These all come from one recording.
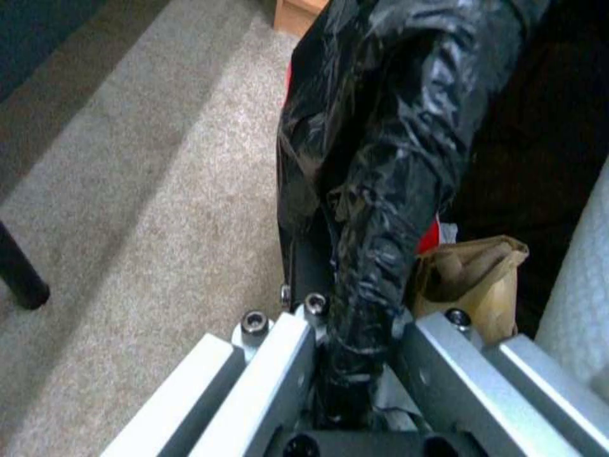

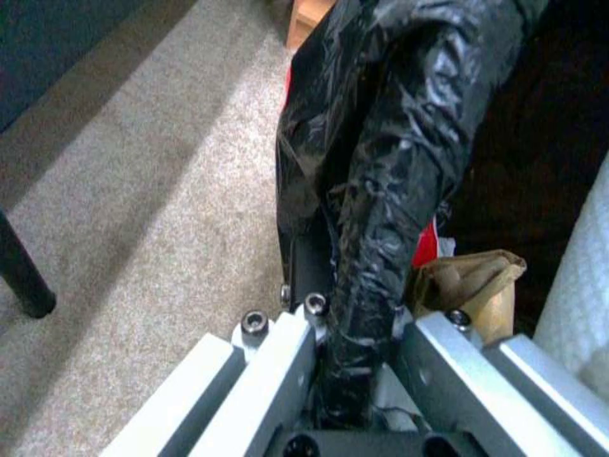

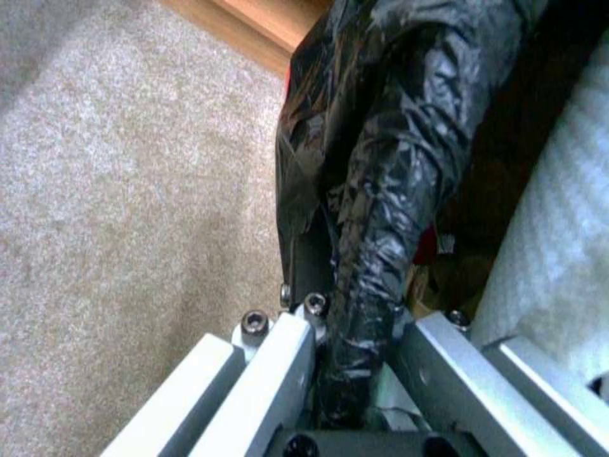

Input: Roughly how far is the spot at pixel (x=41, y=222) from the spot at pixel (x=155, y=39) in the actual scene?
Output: 32.2 cm
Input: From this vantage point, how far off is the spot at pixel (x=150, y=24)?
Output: Estimated at 56.1 cm.
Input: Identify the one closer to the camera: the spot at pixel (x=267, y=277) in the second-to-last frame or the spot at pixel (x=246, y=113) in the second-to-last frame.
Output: Should be the spot at pixel (x=267, y=277) in the second-to-last frame.
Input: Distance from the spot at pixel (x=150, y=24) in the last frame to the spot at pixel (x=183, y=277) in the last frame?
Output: They're about 38.2 cm apart.
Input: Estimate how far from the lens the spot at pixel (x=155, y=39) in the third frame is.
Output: 55.2 cm, roughly.
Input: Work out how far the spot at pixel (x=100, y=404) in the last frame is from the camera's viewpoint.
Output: 31.0 cm from the camera.
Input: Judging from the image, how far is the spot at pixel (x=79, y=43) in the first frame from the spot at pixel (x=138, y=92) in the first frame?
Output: Somewhere around 13.8 cm.
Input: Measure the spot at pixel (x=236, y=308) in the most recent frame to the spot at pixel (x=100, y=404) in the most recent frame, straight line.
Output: About 16.9 cm.
